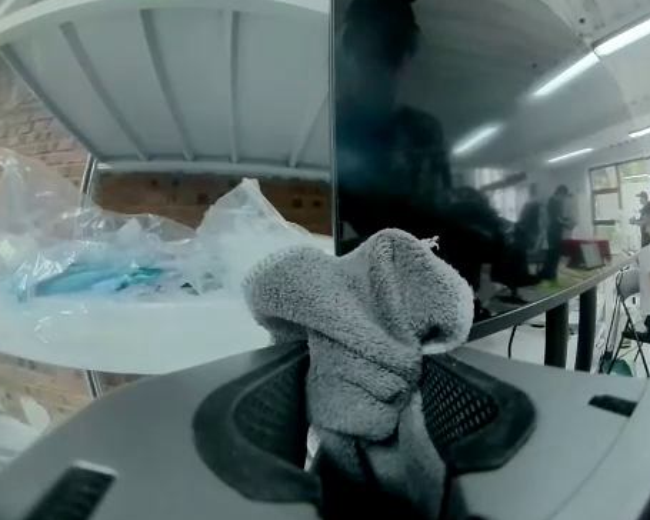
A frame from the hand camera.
- Point to the cloth. Don't guess: give 'missing' if it isn't shown.
- 370,303
- Could you estimate how far the point at 365,300 is from the camera?
- 8.3cm.
